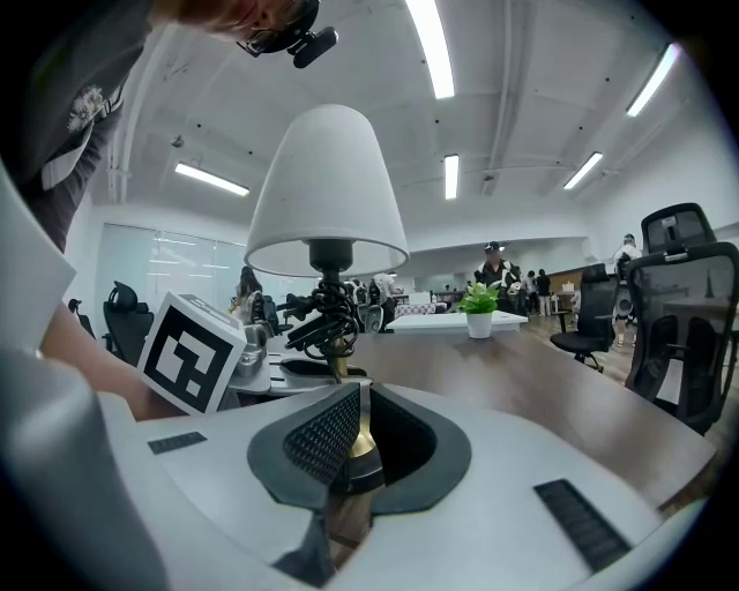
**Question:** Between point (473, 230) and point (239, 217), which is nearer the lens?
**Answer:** Point (239, 217)

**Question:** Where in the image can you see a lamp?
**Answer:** (325, 184)

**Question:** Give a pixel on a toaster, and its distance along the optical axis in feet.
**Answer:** Toaster not found

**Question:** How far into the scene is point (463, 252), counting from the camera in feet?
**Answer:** 15.5 feet

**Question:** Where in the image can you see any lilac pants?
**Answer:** Not in frame

